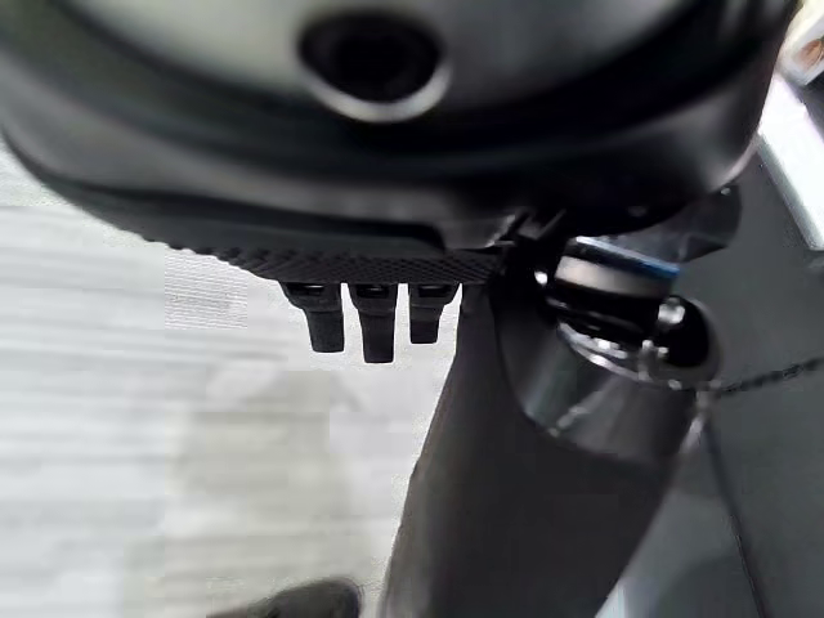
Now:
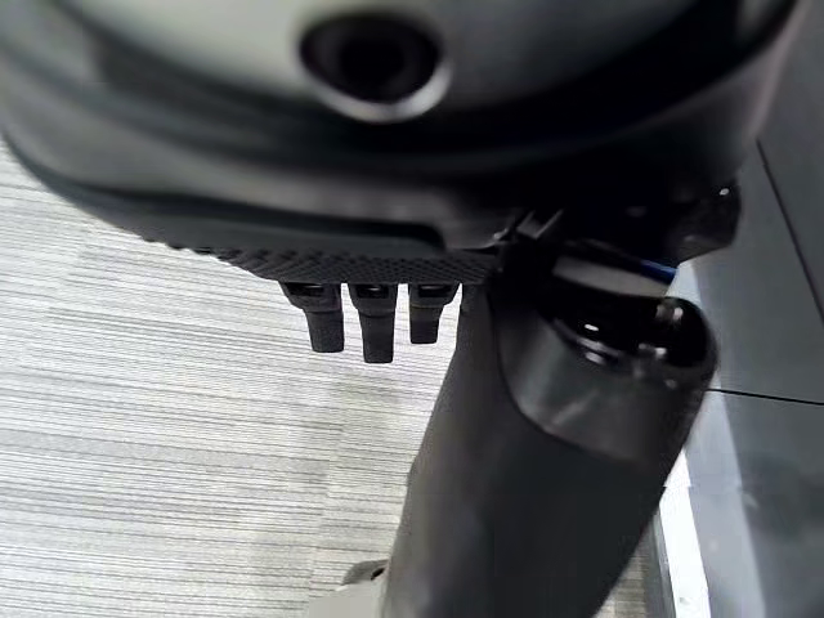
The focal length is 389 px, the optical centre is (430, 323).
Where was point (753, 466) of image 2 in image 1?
hidden
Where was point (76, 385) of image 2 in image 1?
out of view
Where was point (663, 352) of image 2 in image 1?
on the gripper
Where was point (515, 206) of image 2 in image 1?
on the gripper
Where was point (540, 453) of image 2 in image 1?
on the gripper
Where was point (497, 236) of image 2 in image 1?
on the gripper
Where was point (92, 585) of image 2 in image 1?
out of view
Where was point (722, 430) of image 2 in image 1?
hidden
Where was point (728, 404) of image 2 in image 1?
hidden
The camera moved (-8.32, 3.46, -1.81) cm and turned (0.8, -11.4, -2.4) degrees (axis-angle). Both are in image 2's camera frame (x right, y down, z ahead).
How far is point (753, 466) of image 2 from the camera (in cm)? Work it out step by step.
Same point in image 1: hidden, so can't triangulate
Depth ~ 52.5 cm
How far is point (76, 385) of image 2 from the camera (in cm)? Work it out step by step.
Same point in image 1: out of view, so can't triangulate
Depth ~ 57.3 cm
